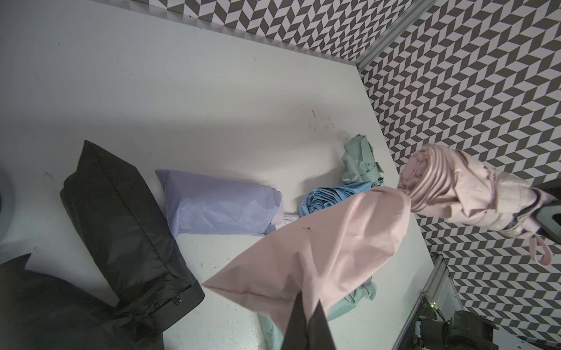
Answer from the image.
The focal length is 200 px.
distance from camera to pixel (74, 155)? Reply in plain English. Maybe 22.0 cm.
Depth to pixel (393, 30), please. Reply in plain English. Looks like 64.3 cm.
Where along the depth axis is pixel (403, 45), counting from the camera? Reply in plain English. The camera is 64.5 cm from pixel (403, 45).
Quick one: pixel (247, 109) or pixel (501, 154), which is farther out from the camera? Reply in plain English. Pixel (501, 154) is deeper.
